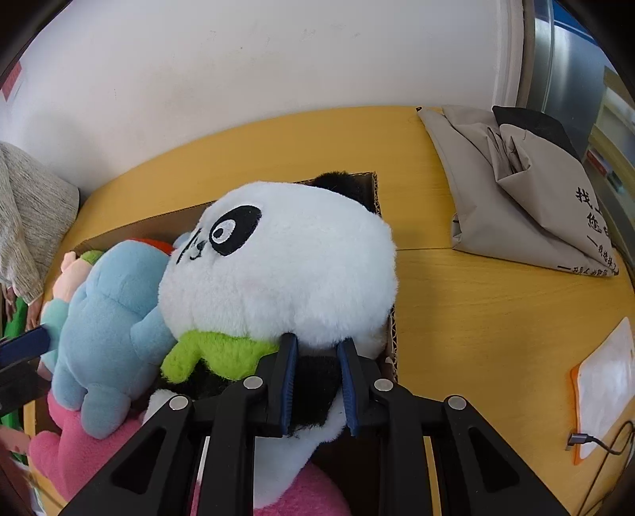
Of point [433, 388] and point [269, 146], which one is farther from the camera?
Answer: point [269, 146]
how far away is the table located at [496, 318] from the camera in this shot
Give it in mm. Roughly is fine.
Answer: 159 mm
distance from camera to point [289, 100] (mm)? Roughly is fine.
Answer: 391 mm
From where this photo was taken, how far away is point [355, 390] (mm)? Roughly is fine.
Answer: 71 mm
